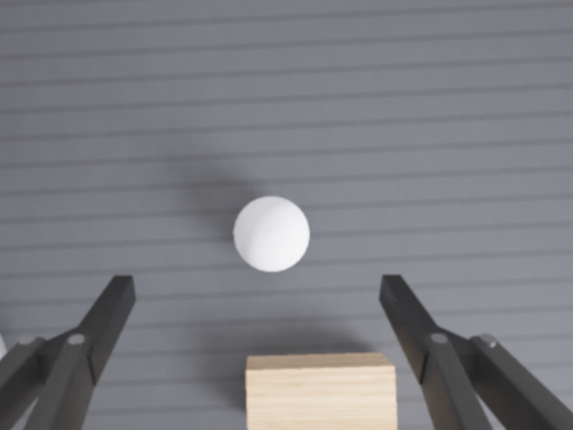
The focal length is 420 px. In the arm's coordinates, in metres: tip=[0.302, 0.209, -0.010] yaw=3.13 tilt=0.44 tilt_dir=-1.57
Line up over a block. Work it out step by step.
Block: at (320, 395)
Spot straight below the gripper: (258, 272)
Gap right in the picture: about 0.034 m
Gap up in the picture: about -0.063 m
Picture right, in the arm's axes = (cos(yaw), sin(yaw)) = (cos(3.13), sin(3.13)) = (-1.000, 0.012)
Picture up, in the arm's axes = (-sin(yaw), cos(yaw)) = (-0.012, -1.000)
Move = gap right * picture right + gap up * picture up = 0.034 * (-1.000, 0.012) + (-0.063) * (-0.012, -1.000) = (-0.033, 0.063) m
Goal = tip + move = (0.302, 0.209) + (-0.033, 0.063) = (0.269, 0.272) m
Length of the move = sqrt((-0.033)^2 + 0.063^2) = 0.071 m
Lined up before moving (within 0.02 m)? 0.071 >= 0.02, so no
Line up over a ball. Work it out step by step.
Ball: at (271, 233)
Spot straight below the gripper: (258, 272)
Gap right in the picture: about 0.007 m
Gap up in the picture: about 0.022 m
Picture right, in the arm's axes = (cos(yaw), sin(yaw)) = (cos(3.13), sin(3.13)) = (-1.000, 0.012)
Picture up, in the arm's axes = (-sin(yaw), cos(yaw)) = (-0.012, -1.000)
Move = gap right * picture right + gap up * picture up = 0.007 * (-1.000, 0.012) + 0.022 * (-0.012, -1.000) = (-0.007, -0.022) m
Goal = tip + move = (0.302, 0.209) + (-0.007, -0.022) = (0.295, 0.187) m
Length of the move = sqrt((-0.007)^2 + (-0.022)^2) = 0.023 m
Lined up before moving (within 0.02 m)? 0.023 >= 0.02, so no
